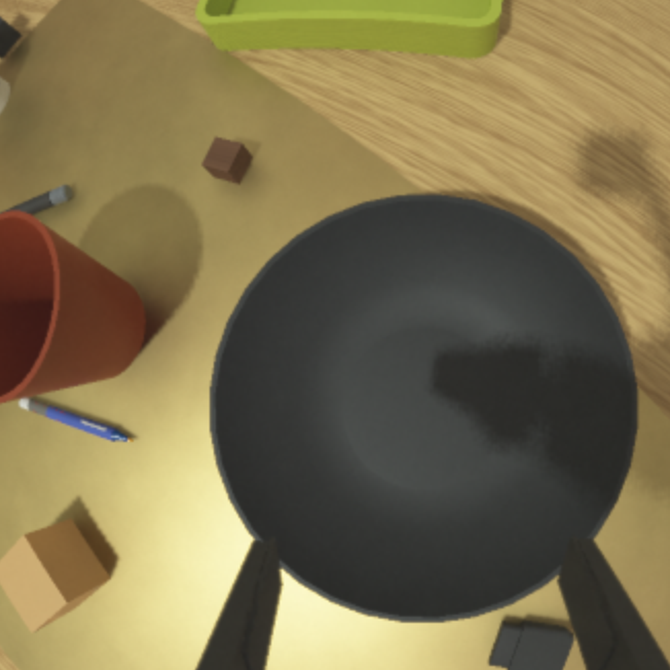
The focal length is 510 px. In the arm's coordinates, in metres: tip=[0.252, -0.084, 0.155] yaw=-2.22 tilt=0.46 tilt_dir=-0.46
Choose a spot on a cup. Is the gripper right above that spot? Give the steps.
Cup: at (19, 307)
Spot straight below the gripper: (429, 478)
Offset right in the picture ≈ -0.223 m
Offset up in the picture ≈ 0.087 m
Picture right, in the arm's axes = (cos(yaw), sin(yaw)) = (cos(-2.22), sin(-2.22)) = (-0.605, -0.797)
Picture up, in the arm's axes = (-sin(yaw), cos(yaw)) = (0.797, -0.605)
Move = offset right · picture right + offset up · picture up = -0.223 · (-0.605, -0.797) + 0.087 · (0.797, -0.605) = (0.204, 0.125) m
New position = tip + move = (0.252, -0.084) + (0.204, 0.125) = (0.456, 0.041) m
Length of the move = √(0.204² + 0.125²) = 0.239 m
Lined up (within 0.02 m)? 0.239 ≥ 0.02, so no
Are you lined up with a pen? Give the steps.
Pen: at (75, 420)
Spot straight below the gripper: (429, 478)
Offset right in the picture ≈ -0.205 m
Offset up in the picture ≈ 0.024 m
Picture right, in the arm's axes = (cos(yaw), sin(yaw)) = (cos(-2.22), sin(-2.22)) = (-0.605, -0.797)
Picture up, in the arm's axes = (-sin(yaw), cos(yaw)) = (0.797, -0.605)
Move = offset right · picture right + offset up · picture up = -0.205 · (-0.605, -0.797) + 0.024 · (0.797, -0.605) = (0.143, 0.149) m
New position = tip + move = (0.252, -0.084) + (0.143, 0.149) = (0.395, 0.065) m
Length of the move = √(0.143² + 0.149²) = 0.207 m
Lined up (within 0.02 m)? 0.207 ≥ 0.02, so no
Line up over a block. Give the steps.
Block: at (227, 161)
Spot straight below the gripper: (429, 478)
Offset right in the picture ≈ -0.107 m
Offset up in the picture ≈ 0.164 m
Picture right, in the arm's axes = (cos(yaw), sin(yaw)) = (cos(-2.22), sin(-2.22)) = (-0.605, -0.797)
Picture up, in the arm's axes = (-sin(yaw), cos(yaw)) = (0.797, -0.605)
Move = offset right · picture right + offset up · picture up = -0.107 · (-0.605, -0.797) + 0.164 · (0.797, -0.605) = (0.195, -0.014) m
New position = tip + move = (0.252, -0.084) + (0.195, -0.014) = (0.447, -0.098) m
Length of the move = √(0.195² + (-0.014)²) = 0.196 m
Lined up before moving (within 0.02 m)? 0.196 ≥ 0.02, so no
